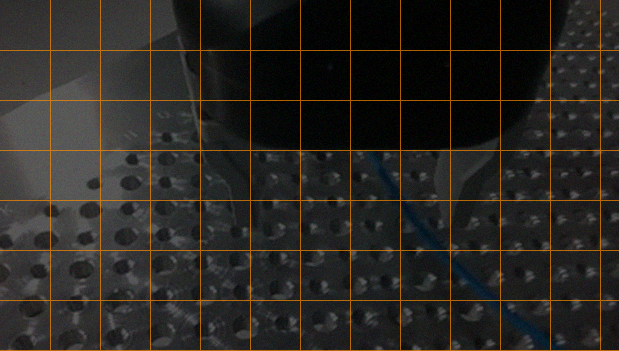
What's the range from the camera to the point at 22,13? 0.304 metres
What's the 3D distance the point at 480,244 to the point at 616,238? 0.064 metres
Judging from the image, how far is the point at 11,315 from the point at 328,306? 0.109 metres
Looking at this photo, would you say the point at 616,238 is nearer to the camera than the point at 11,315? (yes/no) no
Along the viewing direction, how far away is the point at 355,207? 0.231 metres
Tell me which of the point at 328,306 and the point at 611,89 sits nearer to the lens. the point at 328,306
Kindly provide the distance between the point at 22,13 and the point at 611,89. 0.342 metres
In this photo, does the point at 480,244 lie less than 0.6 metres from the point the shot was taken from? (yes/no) yes
